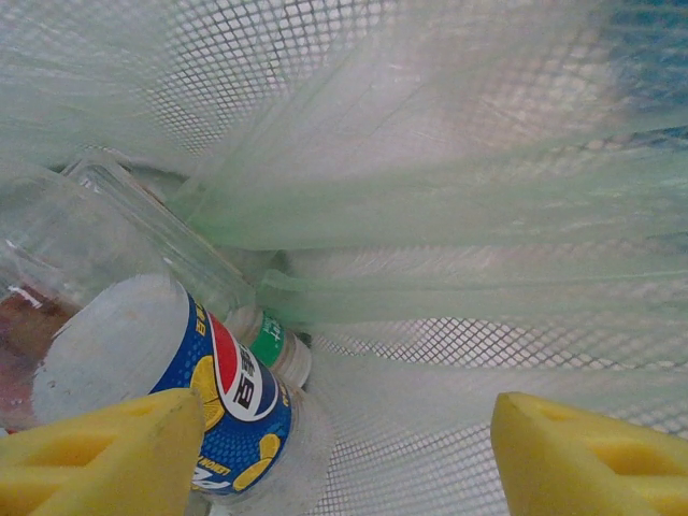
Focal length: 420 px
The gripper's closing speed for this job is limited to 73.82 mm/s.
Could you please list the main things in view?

Plastic bottles, clear plastic container, greenish plastic film, white mesh, yellow gripper fingers

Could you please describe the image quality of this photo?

The photo looks slightly soft and hazy, with muted colours.

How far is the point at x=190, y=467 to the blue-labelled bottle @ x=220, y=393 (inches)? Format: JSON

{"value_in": 2.4}

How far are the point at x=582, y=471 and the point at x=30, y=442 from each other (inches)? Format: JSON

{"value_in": 3.3}

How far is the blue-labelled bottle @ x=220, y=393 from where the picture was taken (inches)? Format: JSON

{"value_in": 5.8}

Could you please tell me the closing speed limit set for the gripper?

The gripper's closing speed limit is 73.82 mm/s.

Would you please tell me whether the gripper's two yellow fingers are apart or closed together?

The two yellow fingers are apart, with a wide gap between them.

